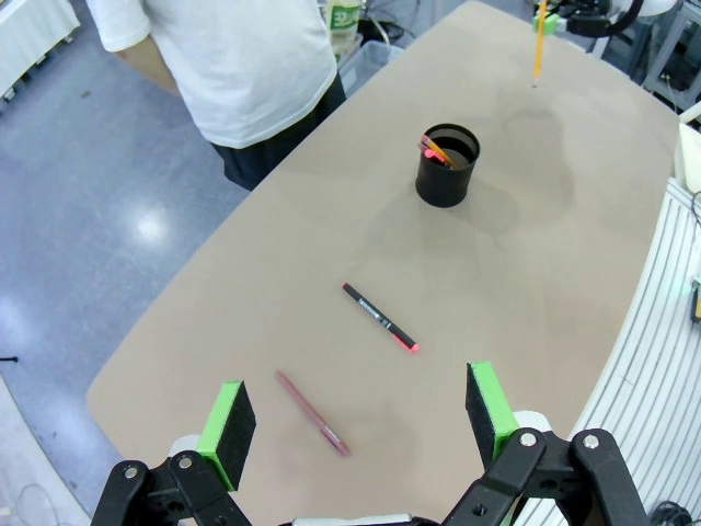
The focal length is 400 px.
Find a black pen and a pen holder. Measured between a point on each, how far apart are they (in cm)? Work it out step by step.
Black pen: pixel (374, 311), depth ≈ 53.2 cm
Pen holder: pixel (441, 185), depth ≈ 55.0 cm
Gap across the image ≈ 20.1 cm
Depth gap = 55.0 − 53.2 = 1.8 cm
Distance = √(gap across the image² + depth gap²) = √(20.1² + 1.8²) = 20.2 cm
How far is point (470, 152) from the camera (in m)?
0.53
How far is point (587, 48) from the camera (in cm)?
208.9
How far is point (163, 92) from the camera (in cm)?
208.1
